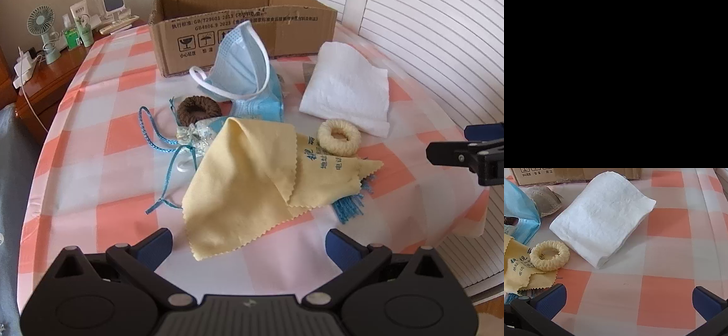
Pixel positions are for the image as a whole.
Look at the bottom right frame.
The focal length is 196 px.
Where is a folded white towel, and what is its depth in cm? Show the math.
Position in the image: (603, 216)
Opposite edges: (573, 250), (630, 182)
Size in pixels = sqrt((630 - 573)**2 + (250 - 182)**2) = 89 px
Actual size ~ 11.1 cm
Distance = focal length * actual size / size in pixels = 196 * 11.1 / 89 = 24.4 cm
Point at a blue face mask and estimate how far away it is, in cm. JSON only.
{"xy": [510, 203], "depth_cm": 21.5}
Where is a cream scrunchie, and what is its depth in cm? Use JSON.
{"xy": [550, 255], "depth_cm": 22.1}
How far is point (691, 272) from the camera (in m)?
0.203
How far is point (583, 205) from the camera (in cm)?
24.3
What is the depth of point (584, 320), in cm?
17.0
